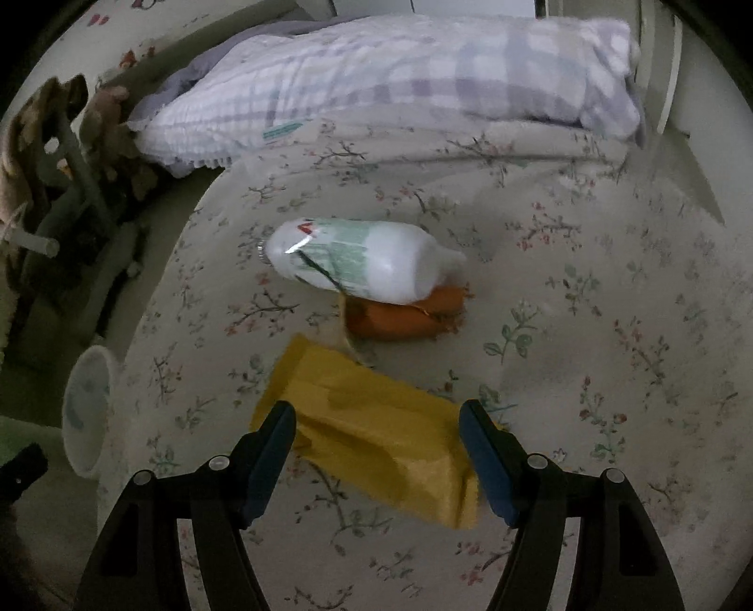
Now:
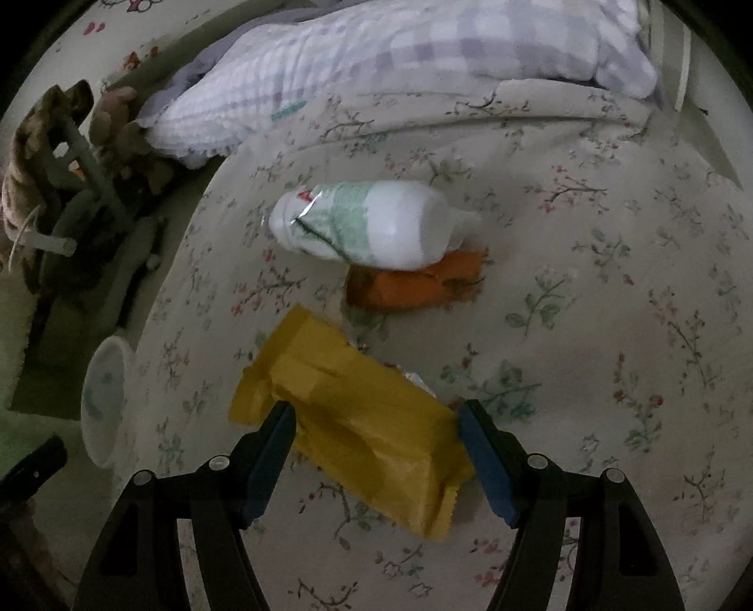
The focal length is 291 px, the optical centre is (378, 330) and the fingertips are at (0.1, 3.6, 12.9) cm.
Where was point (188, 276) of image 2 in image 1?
[178, 291]
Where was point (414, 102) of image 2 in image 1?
[407, 137]
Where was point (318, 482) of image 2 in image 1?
[314, 494]
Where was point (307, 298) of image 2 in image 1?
[301, 323]
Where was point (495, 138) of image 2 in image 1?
[481, 176]
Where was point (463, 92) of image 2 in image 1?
[453, 130]
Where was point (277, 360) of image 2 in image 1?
[287, 387]
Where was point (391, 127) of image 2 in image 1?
[383, 159]
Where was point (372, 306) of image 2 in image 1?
[365, 333]
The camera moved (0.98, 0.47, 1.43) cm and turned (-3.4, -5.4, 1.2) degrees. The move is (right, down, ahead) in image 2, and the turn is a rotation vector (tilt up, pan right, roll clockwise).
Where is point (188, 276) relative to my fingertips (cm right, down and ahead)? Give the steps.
Match in image 1: (178, 291)
Lens distortion: too large to triangulate
Depth by eye ≈ 22.4 cm
Right of the camera ≈ -17.6 cm
Down from the camera ≈ -5.1 cm
From the fingertips = (right, down, depth) − fingertips = (-17.6, -5.1, 22.4) − (0.1, 3.6, 12.9) = (-17.7, -8.7, 9.5) cm
Would the fingertips close on that exact spot? no
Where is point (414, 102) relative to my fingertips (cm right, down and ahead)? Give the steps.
Match in image 1: (407, 137)
Lens distortion: too large to triangulate
Depth by eye ≈ 15.9 cm
Right of the camera ≈ 2.6 cm
Down from the camera ≈ -16.3 cm
From the fingertips = (right, down, depth) − fingertips = (2.6, -16.3, 15.9) − (0.1, 3.6, 12.9) = (2.5, -19.9, 3.0) cm
Would the fingertips close on that exact spot? no
